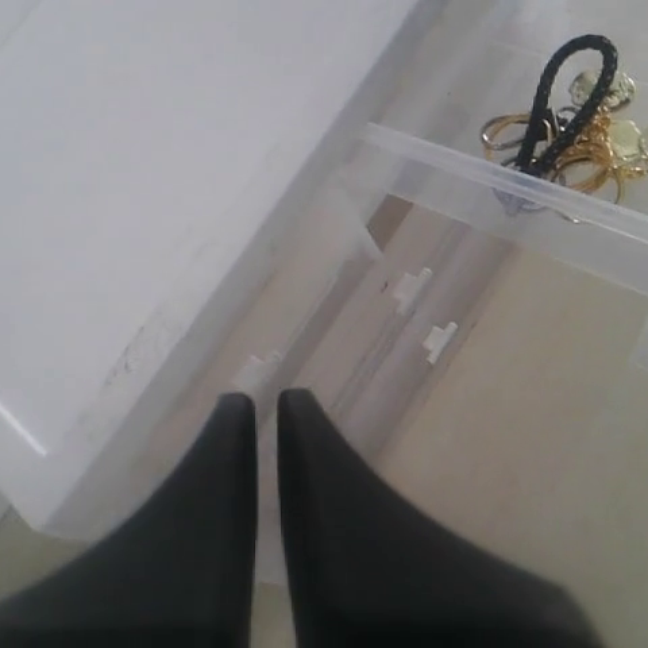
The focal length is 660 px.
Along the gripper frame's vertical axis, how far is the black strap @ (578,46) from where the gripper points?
Up: 2.7 in

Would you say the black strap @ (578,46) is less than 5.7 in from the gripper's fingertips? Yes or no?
No

